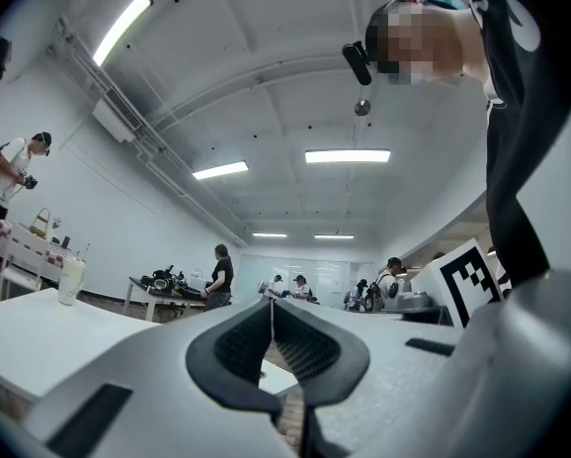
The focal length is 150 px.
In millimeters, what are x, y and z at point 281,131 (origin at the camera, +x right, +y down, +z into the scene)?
(-53, -1702, 2299)

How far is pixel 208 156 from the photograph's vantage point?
294.6 cm

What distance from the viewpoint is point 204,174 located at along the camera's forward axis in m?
2.35

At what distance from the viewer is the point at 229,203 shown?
478.9 cm

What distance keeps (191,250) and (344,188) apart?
4464 mm

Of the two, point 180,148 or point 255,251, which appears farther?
point 255,251

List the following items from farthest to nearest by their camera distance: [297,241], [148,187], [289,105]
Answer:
[297,241]
[148,187]
[289,105]

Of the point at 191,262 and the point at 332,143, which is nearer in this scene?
the point at 332,143

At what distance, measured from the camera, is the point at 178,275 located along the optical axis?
316.9cm

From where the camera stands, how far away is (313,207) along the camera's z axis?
4.56 meters

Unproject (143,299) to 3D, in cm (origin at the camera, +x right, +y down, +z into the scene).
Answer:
(-301.6, 154.9, 220.9)

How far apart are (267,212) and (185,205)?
8.702ft

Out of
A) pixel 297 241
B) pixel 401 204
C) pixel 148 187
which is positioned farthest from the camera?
pixel 297 241

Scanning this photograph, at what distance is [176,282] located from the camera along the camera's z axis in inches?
57.16

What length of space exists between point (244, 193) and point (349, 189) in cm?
285.7

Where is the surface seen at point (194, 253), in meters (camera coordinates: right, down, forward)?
(-2.618, 0.725, 3.782)

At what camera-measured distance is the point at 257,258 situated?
5.85m

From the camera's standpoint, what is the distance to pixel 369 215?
458.0 cm

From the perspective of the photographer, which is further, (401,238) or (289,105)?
(401,238)

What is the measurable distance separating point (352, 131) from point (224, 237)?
5009 millimetres

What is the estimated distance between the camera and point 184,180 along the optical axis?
3155mm

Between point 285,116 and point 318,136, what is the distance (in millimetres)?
674

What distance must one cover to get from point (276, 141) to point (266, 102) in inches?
31.40
